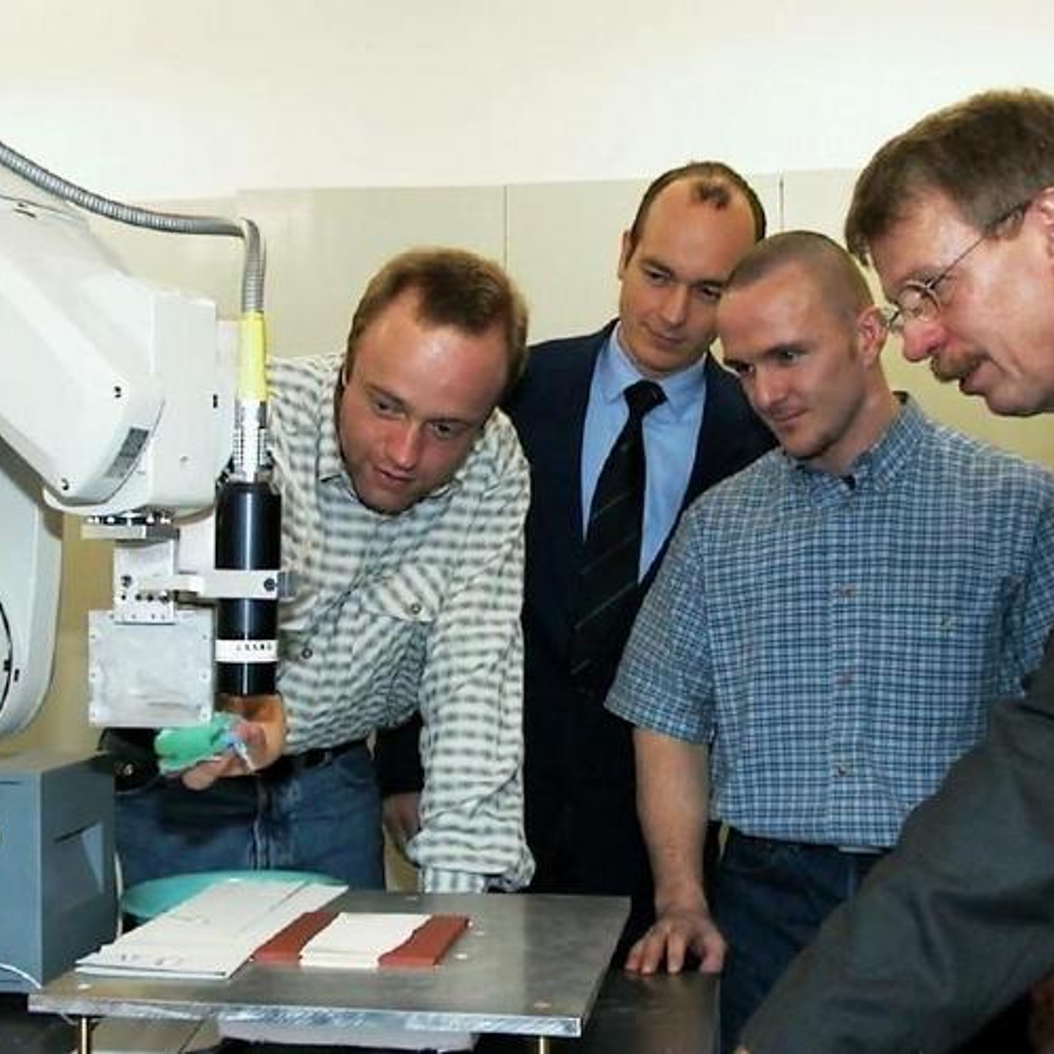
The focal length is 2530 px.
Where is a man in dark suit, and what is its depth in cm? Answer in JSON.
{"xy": [562, 512], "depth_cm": 360.2}
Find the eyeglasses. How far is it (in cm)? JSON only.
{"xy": [928, 290], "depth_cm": 240.9}
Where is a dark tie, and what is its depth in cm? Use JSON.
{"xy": [613, 546], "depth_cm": 356.0}
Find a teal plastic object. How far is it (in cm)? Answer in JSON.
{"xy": [201, 881], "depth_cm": 270.6}
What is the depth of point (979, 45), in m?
4.389
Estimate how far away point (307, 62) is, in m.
4.702
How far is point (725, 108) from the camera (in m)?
4.529
